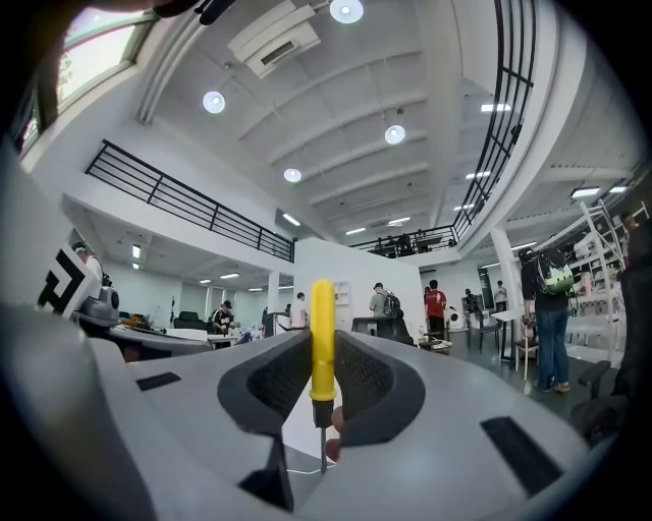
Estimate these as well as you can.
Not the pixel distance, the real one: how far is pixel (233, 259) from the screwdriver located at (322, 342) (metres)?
Just about 4.075 m.
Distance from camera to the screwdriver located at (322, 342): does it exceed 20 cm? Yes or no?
No.
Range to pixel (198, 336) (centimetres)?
About 122.1 cm.
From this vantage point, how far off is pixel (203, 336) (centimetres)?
Looks like 127.9 cm.
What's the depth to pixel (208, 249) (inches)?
Close to 113.5 in.
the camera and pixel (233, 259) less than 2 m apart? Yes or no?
No.
